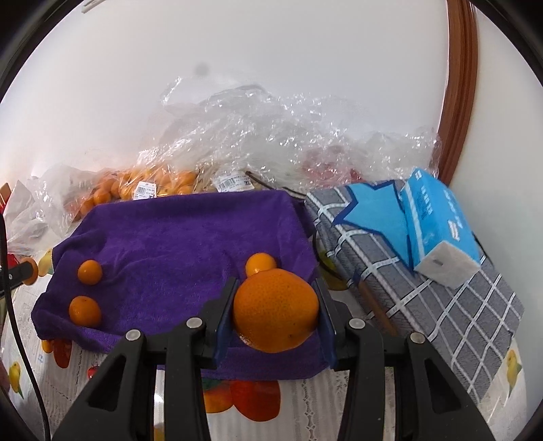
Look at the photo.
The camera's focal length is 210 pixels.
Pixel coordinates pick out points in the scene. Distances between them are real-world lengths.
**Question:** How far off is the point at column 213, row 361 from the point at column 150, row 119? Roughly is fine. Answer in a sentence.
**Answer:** distance from the point at column 150, row 119 to the point at column 213, row 361 is roughly 432 mm

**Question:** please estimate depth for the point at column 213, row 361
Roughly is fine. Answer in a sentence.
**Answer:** Judging by eye, the point at column 213, row 361 is 63 mm from the camera.

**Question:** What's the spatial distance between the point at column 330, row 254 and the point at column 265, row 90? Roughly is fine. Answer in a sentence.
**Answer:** A straight line from the point at column 330, row 254 to the point at column 265, row 90 would be 300 mm long.

